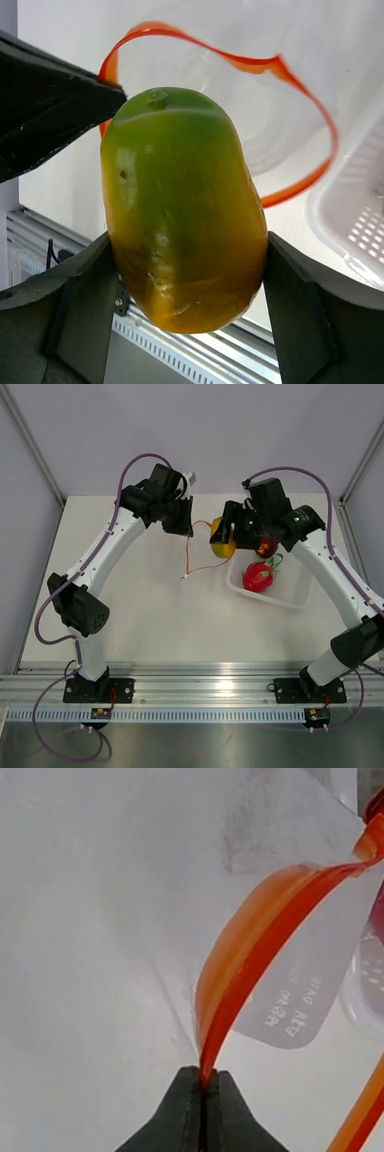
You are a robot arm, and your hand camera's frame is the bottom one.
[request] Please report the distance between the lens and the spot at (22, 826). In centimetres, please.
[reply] 35.8
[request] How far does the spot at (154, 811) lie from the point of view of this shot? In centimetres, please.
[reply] 37.7
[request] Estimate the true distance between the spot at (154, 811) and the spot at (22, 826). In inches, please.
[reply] 3.0
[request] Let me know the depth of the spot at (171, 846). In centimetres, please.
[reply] 38.2
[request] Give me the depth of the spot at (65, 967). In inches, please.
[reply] 14.8
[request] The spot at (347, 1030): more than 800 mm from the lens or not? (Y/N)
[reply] N
